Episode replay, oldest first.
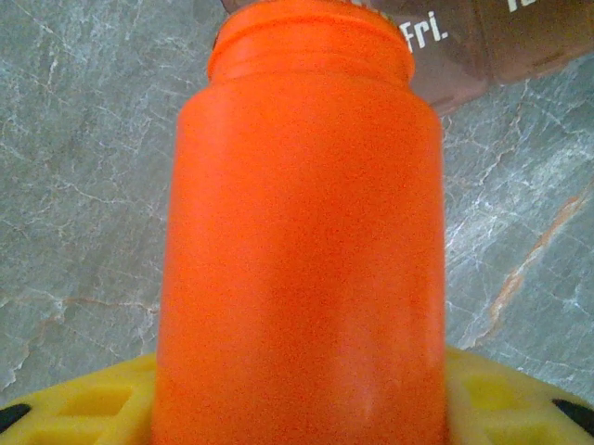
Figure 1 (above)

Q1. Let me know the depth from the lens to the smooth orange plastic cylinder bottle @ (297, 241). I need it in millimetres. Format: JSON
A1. {"estimate_mm": 55}

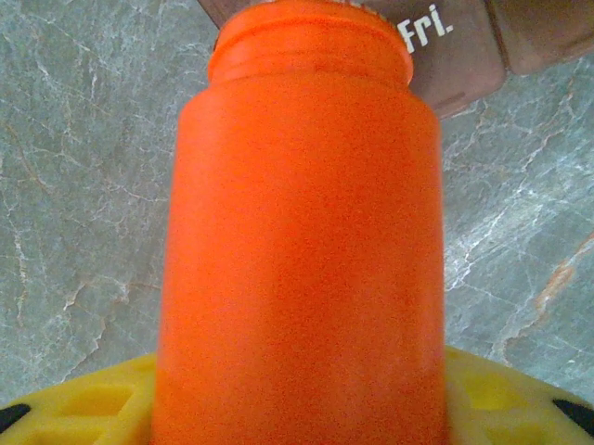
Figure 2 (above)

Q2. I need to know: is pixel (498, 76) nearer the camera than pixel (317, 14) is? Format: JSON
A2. {"estimate": false}

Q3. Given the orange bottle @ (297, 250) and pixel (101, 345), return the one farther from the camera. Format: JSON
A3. {"estimate": "pixel (101, 345)"}

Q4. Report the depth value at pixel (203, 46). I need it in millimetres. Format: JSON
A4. {"estimate_mm": 116}

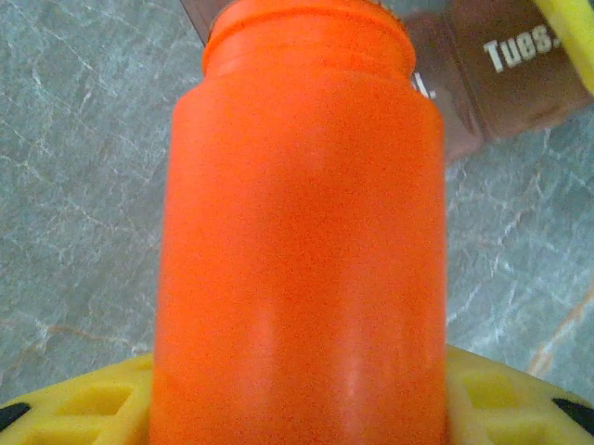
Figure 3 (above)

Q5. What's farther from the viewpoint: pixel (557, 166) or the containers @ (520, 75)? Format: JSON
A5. {"estimate": "pixel (557, 166)"}

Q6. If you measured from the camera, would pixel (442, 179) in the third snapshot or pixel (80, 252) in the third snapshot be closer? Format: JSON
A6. {"estimate": "pixel (442, 179) in the third snapshot"}

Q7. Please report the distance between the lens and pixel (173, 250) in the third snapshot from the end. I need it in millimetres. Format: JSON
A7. {"estimate_mm": 64}

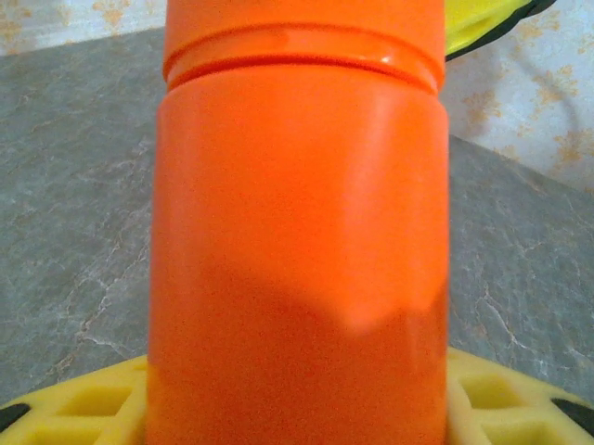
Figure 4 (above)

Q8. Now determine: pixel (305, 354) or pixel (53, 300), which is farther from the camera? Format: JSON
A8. {"estimate": "pixel (53, 300)"}

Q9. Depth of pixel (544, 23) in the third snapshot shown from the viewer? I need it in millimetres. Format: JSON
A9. {"estimate_mm": 88}

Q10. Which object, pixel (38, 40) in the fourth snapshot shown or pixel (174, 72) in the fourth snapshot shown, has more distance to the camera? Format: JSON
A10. {"estimate": "pixel (38, 40) in the fourth snapshot shown"}

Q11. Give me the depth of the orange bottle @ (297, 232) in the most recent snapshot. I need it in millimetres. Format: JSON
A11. {"estimate_mm": 51}

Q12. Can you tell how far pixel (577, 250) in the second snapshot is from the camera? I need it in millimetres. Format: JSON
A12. {"estimate_mm": 120}

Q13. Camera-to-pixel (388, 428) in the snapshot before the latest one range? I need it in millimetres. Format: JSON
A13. {"estimate_mm": 52}

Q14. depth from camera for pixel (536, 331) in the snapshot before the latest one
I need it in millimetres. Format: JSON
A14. {"estimate_mm": 116}

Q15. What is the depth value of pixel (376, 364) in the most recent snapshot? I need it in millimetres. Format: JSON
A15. {"estimate_mm": 53}

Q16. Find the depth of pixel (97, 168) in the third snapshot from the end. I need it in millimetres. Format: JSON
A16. {"estimate_mm": 142}

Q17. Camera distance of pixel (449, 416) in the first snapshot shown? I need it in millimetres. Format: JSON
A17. {"estimate_mm": 60}

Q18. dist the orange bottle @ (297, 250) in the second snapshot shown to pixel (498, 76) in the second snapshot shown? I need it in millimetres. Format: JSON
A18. {"estimate_mm": 68}

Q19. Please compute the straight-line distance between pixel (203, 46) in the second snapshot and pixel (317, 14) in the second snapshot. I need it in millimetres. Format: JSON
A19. {"estimate_mm": 68}

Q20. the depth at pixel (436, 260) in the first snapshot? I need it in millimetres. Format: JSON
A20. {"estimate_mm": 65}

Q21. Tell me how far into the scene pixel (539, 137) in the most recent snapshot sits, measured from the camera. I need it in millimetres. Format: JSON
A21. {"estimate_mm": 537}

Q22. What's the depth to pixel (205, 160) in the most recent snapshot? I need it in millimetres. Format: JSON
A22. {"estimate_mm": 53}

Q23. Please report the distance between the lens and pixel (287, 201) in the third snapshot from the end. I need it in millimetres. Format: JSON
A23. {"estimate_mm": 55}

